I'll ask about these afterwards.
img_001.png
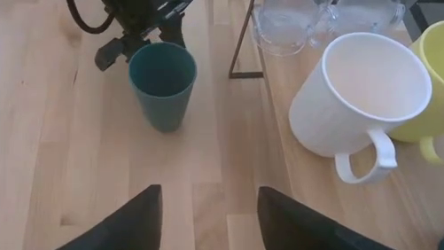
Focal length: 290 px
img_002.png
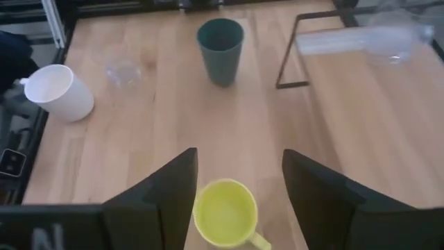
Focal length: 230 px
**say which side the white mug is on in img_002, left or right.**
left

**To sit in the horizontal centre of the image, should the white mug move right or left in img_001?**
left

